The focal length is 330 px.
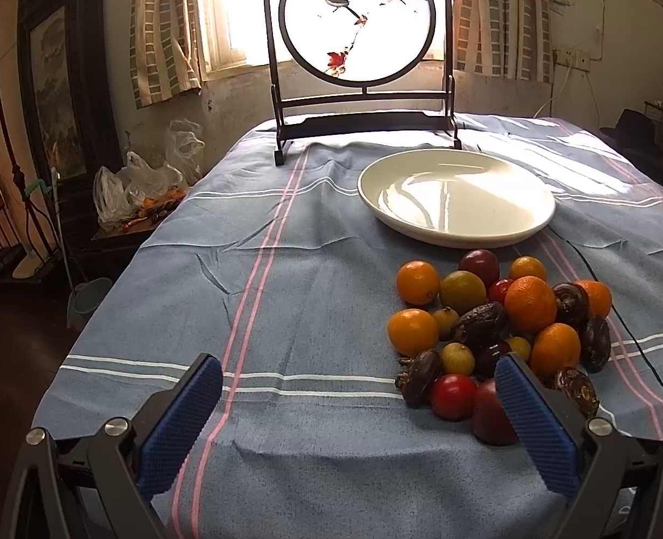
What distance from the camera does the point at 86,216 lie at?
128.0cm

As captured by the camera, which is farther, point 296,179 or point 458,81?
point 458,81

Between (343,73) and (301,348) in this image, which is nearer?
(301,348)

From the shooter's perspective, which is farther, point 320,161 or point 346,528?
point 320,161

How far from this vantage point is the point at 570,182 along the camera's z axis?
45.5cm

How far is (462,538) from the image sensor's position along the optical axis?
4.77 inches

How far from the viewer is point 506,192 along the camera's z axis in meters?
0.42

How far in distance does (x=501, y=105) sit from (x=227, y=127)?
3.852ft

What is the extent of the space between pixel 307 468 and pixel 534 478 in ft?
0.43

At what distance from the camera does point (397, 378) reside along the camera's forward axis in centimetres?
21.0

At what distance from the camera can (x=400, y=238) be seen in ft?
1.20

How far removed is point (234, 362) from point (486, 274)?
226 millimetres

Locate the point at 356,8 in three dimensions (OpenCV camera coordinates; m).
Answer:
(0.035, -0.485, 0.479)

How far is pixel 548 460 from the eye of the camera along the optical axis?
0.06m

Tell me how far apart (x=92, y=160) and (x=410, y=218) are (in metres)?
1.51

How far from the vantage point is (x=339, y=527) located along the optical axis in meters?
0.14

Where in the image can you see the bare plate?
[457, 234]

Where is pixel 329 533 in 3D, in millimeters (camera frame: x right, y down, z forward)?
(-5, 141, 137)
